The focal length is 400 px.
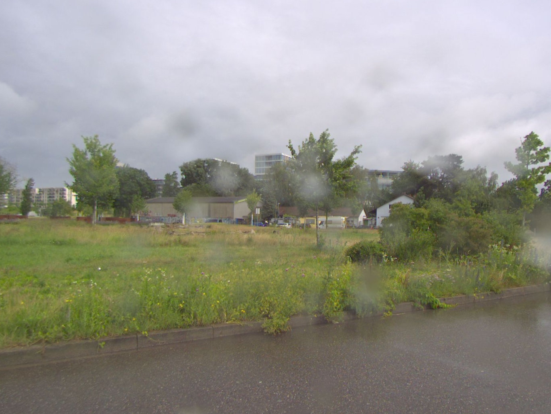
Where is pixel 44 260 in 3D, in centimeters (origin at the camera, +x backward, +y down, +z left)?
(-1097, 144, 646)

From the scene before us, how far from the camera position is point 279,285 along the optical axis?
625 cm

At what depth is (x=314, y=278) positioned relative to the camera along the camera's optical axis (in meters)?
6.98

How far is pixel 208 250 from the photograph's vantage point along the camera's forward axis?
15224mm

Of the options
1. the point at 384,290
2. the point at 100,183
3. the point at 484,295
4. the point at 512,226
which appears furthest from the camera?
the point at 100,183

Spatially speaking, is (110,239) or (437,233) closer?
(437,233)

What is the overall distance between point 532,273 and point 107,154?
27.5 m

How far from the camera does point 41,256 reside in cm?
1155

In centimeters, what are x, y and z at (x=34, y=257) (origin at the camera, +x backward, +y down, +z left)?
(-1110, 138, 682)

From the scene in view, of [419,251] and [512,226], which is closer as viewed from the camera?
[419,251]

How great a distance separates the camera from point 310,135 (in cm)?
1827

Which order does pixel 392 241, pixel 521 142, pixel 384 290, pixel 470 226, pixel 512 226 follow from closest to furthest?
pixel 384 290 < pixel 392 241 < pixel 470 226 < pixel 512 226 < pixel 521 142

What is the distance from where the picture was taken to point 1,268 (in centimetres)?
861

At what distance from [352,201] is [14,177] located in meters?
41.4

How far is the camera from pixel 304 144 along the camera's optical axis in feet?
59.3

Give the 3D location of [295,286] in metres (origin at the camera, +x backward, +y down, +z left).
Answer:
(-6.43, 1.26, -0.33)

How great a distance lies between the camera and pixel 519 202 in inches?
697

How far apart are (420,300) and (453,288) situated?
121 centimetres

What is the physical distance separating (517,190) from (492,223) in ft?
12.9

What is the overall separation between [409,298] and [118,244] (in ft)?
43.0

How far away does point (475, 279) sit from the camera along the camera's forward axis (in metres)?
8.70

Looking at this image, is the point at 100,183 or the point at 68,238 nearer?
the point at 68,238

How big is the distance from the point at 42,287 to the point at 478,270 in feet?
30.3
